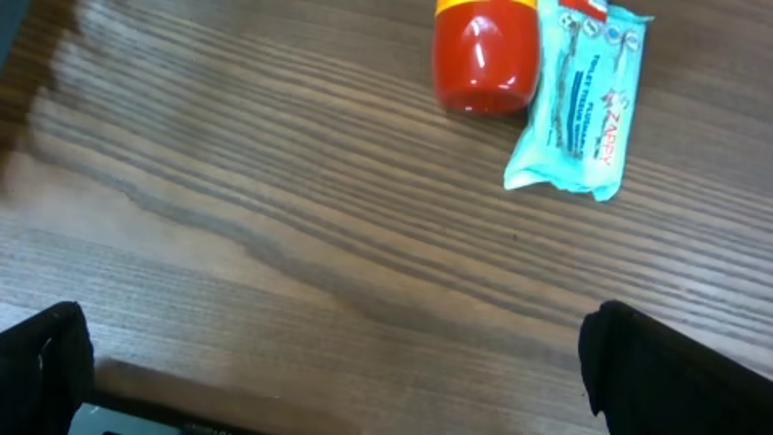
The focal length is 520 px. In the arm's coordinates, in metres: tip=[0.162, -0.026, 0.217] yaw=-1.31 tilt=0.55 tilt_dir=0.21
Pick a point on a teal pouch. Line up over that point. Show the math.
Teal pouch: at (570, 150)
Spot straight below the gripper: (328, 234)
Error right in the image ≈ 0.142 m
Error up in the image ≈ 0.052 m
Image right, in the arm's axes = (cos(yaw), sin(yaw)) = (cos(-1.31), sin(-1.31)) = (0.258, -0.966)
Image up, in the arm's axes = (-sin(yaw), cos(yaw)) = (0.966, 0.258)
Move = error right × image right + error up × image up = 0.142 × (0.258, -0.966) + 0.052 × (0.966, 0.258) = (0.087, -0.124) m
Goal = tip + move = (0.162, -0.026) + (0.087, -0.124) = (0.249, -0.150) m
Distance to move = √(0.087² + (-0.124)²) = 0.151 m
Already lined up (within 0.02 m)? 0.151 ≥ 0.02, so no
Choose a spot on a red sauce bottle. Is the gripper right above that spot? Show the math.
Red sauce bottle: at (488, 24)
Spot straight below the gripper: (328, 234)
Error right in the image ≈ 0.085 m
Error up in the image ≈ 0.117 m
Image right, in the arm's axes = (cos(yaw), sin(yaw)) = (cos(-1.31), sin(-1.31)) = (0.258, -0.966)
Image up, in the arm's axes = (-sin(yaw), cos(yaw)) = (0.966, 0.258)
Move = error right × image right + error up × image up = 0.085 × (0.258, -0.966) + 0.117 × (0.966, 0.258) = (0.135, -0.052) m
Goal = tip + move = (0.162, -0.026) + (0.135, -0.052) = (0.297, -0.078) m
Distance to move = √(0.135² + (-0.052)²) = 0.145 m
Lined up (within 0.02 m)? 0.145 ≥ 0.02, so no
